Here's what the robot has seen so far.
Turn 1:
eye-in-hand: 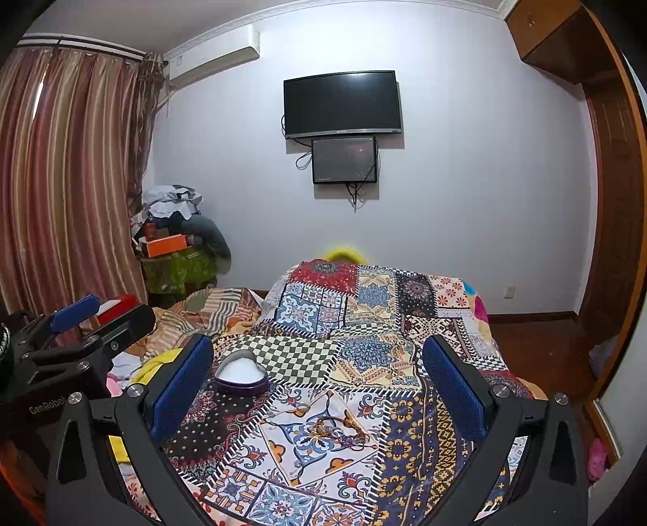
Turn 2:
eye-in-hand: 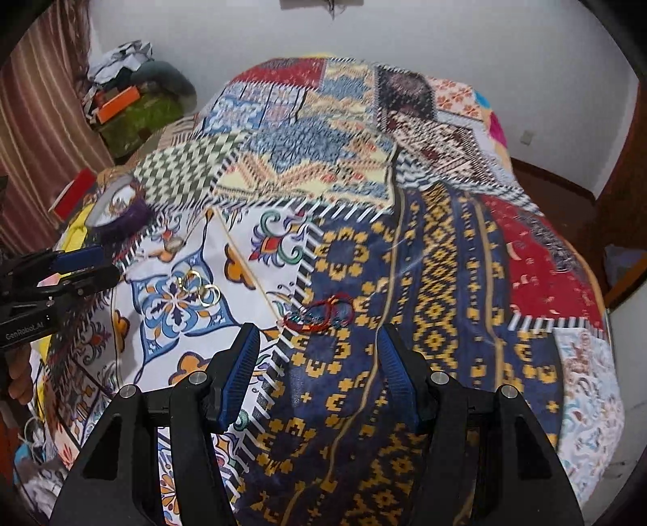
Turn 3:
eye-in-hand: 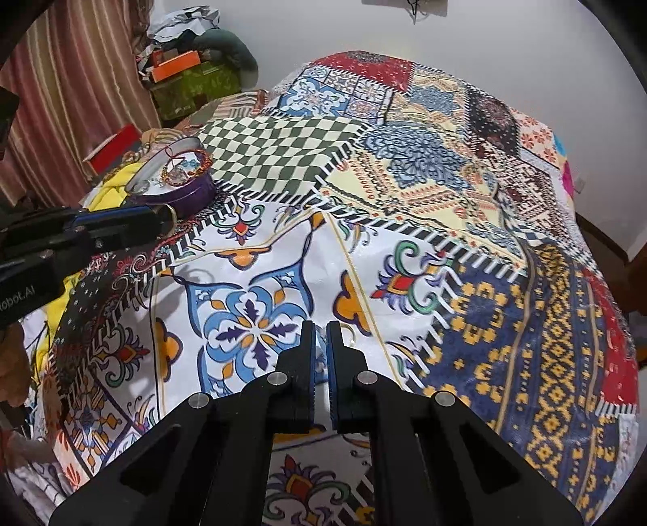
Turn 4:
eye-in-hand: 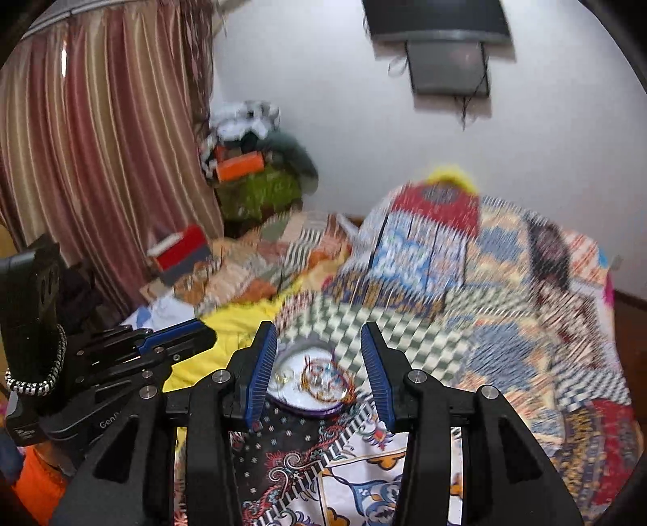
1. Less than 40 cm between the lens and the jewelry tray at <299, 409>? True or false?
True.
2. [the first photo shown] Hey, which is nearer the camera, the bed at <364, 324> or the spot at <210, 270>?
bed at <364, 324>
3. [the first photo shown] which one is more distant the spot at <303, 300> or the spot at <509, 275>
spot at <509, 275>
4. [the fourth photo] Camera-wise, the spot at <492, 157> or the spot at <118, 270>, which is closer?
spot at <492, 157>
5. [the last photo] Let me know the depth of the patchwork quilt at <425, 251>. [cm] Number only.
52.1
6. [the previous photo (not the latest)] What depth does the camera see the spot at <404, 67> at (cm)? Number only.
45.3
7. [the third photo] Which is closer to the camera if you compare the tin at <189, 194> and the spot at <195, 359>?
spot at <195, 359>
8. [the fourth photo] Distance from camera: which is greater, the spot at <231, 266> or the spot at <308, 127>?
spot at <308, 127>
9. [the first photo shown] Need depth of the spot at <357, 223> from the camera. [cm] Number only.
155.5
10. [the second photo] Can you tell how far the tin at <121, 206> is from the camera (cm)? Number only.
23.4
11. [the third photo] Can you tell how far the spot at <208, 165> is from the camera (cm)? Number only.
19.6
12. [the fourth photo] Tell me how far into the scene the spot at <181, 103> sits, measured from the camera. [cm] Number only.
128.6
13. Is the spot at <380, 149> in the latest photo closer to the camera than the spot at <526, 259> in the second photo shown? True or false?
False.
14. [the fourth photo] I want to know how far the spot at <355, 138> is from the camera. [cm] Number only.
131.5
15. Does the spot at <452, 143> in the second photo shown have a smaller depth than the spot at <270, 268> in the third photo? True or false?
False.
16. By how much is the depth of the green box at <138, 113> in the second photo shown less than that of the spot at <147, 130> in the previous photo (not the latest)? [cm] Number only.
23.9
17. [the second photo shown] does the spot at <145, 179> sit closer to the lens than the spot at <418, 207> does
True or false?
False.
